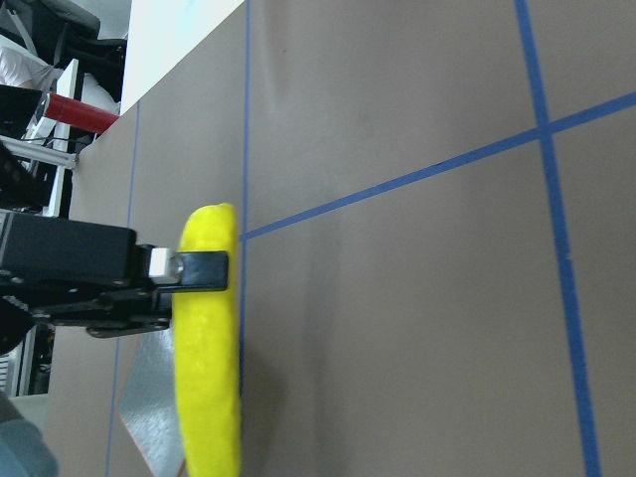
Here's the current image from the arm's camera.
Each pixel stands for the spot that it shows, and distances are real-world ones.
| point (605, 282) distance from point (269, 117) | 0.463 metres |
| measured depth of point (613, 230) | 0.319 metres |
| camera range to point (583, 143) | 0.343 metres |
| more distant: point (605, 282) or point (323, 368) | point (323, 368) |
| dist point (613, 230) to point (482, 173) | 0.113 metres |
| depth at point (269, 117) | 0.640 metres |
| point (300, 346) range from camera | 0.524 metres |
